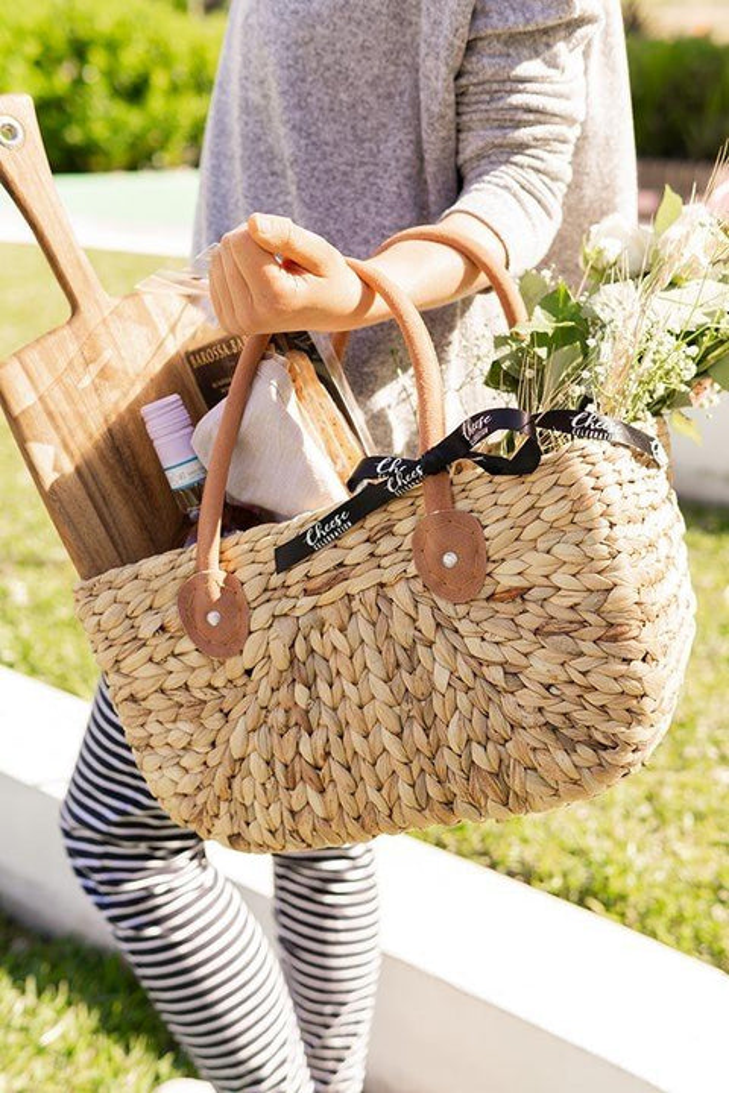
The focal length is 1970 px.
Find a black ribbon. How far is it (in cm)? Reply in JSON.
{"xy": [451, 450], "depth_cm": 134.1}
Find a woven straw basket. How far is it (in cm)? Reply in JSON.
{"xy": [404, 644], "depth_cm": 136.9}
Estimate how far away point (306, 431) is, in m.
1.460
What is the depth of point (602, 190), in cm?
168.8
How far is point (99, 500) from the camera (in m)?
1.516
